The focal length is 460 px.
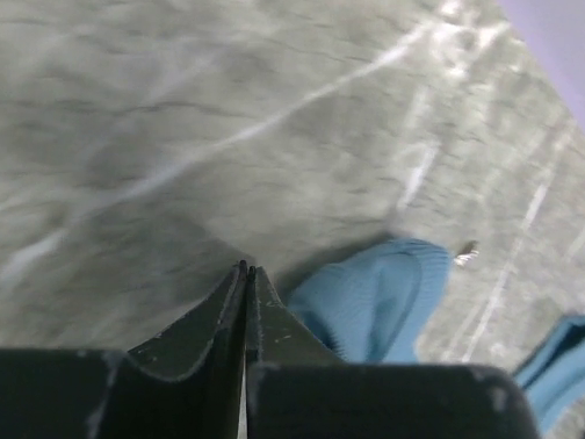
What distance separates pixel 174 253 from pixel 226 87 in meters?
0.051

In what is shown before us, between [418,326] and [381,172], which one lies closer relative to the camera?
[381,172]

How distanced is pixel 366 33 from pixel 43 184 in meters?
0.110

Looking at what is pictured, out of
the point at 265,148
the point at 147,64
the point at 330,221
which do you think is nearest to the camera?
the point at 147,64

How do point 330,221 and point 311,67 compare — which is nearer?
point 311,67

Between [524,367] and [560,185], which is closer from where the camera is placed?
[560,185]

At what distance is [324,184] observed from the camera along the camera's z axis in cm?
16.1

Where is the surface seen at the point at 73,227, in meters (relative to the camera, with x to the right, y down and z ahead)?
(-0.058, 0.002, 0.117)

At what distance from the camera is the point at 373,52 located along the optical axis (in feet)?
0.511

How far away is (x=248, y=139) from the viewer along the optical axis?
5.45 inches

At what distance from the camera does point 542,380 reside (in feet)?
1.037

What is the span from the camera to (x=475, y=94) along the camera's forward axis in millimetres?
193

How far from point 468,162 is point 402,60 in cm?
6.3

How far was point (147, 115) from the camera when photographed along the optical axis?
0.390 feet

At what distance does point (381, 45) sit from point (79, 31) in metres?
0.098

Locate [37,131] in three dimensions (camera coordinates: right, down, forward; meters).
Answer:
(-0.061, -0.021, 0.105)

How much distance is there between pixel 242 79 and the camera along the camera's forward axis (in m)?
0.131

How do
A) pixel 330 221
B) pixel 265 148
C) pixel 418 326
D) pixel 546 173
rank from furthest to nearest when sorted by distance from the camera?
1. pixel 546 173
2. pixel 418 326
3. pixel 330 221
4. pixel 265 148

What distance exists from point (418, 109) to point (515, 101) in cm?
6.4

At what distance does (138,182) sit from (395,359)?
0.127 metres

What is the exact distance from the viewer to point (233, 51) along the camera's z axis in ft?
0.418

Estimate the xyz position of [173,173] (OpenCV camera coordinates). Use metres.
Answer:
(-0.034, -0.013, 0.128)

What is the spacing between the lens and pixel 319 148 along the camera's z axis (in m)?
0.155
